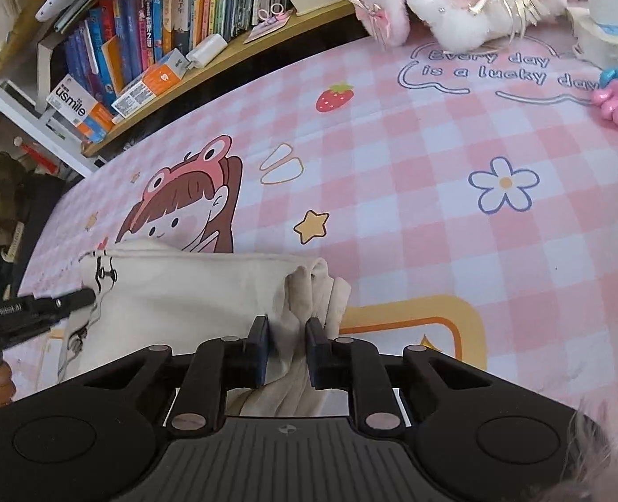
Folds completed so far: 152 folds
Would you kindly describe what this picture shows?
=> A black robotic gripper is pinching a folded cream-coloured cloth on a pink checked surface decorated with cartoon prints, with a shelf of books in the background.
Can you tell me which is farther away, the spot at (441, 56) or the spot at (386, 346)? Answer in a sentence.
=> The spot at (441, 56) is further.
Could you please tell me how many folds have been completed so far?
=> So far, 152 folds have been completed.
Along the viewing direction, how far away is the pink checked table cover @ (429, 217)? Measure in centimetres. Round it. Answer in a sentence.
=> The depth is 18 centimetres.
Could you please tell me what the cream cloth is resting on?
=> The cream cloth is resting on the pink checked cover.
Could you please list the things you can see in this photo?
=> I can see a black gripper, a folded cream cloth, a pink checked cover with cartoon prints, a wooden shelf with books, small orange and white boxes, and some fluffy plush items.
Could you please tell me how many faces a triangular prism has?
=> A triangular prism has five faces.
